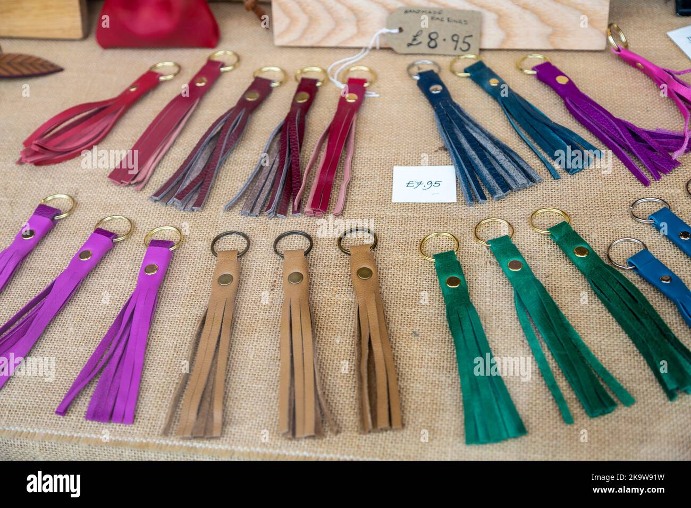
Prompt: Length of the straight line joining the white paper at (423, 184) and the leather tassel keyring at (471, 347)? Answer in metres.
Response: ~0.148 meters

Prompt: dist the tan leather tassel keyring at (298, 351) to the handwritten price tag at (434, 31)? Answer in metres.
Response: ~0.319 meters

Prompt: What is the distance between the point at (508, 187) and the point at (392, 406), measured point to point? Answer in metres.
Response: ~0.196 meters

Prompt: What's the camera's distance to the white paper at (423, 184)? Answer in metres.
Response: ~0.681 meters

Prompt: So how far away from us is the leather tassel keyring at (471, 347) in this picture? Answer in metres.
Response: ~0.580 meters

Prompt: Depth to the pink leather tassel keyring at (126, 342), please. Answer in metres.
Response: ~0.602 meters

